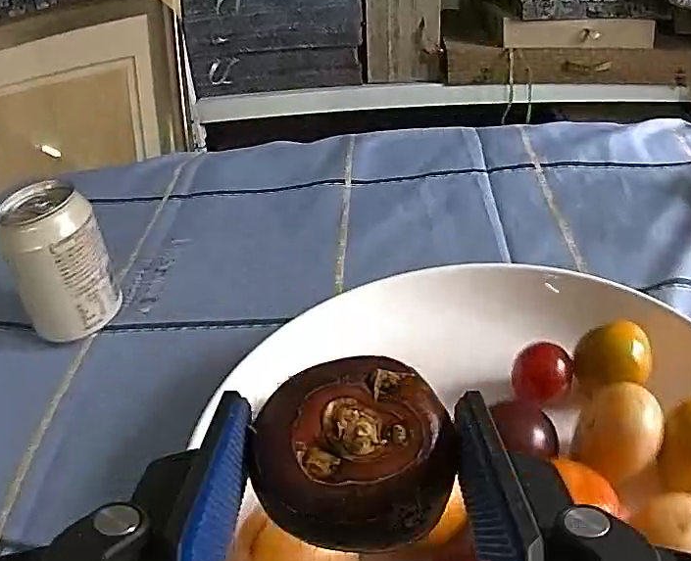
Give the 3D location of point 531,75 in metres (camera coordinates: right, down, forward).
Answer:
(0.394, -0.431, 1.181)

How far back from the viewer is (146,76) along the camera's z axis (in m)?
1.15

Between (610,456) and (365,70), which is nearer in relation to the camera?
(610,456)

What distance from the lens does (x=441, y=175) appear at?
0.48 meters

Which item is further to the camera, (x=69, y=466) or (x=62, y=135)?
(x=62, y=135)

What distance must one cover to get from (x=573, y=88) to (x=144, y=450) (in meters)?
1.18

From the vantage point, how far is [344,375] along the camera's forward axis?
0.399ft

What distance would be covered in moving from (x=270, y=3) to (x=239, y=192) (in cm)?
85.0

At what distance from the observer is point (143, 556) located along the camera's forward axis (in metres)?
0.07

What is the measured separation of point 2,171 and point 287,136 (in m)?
0.69

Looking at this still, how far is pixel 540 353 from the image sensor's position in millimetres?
265

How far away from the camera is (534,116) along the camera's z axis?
124.9 cm

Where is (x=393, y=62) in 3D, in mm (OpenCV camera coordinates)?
(104, -473, 1245)

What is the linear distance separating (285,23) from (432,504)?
1.25 m

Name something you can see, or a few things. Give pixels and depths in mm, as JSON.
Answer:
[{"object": "dark mangosteen", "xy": [352, 450], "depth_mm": 110}, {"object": "white bowl", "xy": [450, 294], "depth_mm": 319}]

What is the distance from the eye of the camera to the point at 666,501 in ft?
0.61

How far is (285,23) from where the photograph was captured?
1.20 m
